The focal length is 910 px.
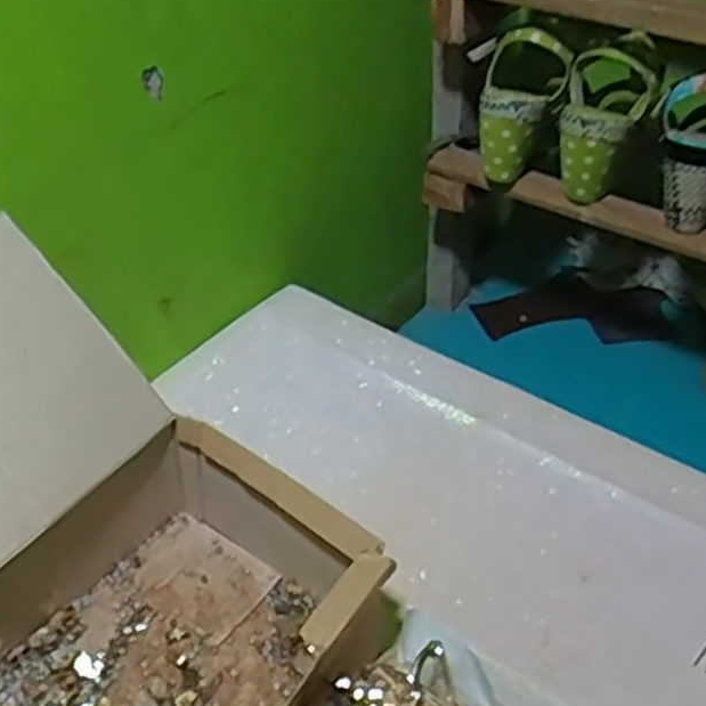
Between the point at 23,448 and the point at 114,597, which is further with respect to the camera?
the point at 114,597

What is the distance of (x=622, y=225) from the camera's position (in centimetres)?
83.2

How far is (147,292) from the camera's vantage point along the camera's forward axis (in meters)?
0.797

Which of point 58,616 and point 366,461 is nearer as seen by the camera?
point 58,616

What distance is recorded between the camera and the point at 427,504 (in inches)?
27.88

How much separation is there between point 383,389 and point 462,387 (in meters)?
0.069

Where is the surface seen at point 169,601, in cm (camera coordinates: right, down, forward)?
(-13.2, 17.8, 65.7)

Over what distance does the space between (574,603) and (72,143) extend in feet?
1.621

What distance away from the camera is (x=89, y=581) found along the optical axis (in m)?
0.666

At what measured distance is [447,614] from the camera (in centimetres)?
64.8

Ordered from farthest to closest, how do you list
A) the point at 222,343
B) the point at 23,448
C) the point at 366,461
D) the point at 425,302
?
the point at 425,302, the point at 222,343, the point at 366,461, the point at 23,448

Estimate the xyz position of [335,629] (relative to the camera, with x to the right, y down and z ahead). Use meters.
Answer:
(-0.010, 0.155, 0.513)

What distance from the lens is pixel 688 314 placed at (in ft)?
3.585

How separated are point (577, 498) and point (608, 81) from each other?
0.441 metres

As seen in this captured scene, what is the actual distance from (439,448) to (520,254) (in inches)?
20.80

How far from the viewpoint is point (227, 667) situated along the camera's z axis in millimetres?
617

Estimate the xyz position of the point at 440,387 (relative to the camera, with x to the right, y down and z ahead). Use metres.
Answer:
(0.077, 0.030, 0.801)

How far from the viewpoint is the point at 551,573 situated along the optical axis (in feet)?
2.172

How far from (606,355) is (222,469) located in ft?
1.883

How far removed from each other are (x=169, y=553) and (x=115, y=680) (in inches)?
4.18

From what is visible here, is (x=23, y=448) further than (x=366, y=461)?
No

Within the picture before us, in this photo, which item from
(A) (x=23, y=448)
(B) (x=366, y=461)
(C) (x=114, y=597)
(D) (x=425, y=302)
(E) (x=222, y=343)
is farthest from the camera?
(D) (x=425, y=302)

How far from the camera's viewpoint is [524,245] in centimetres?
120.4
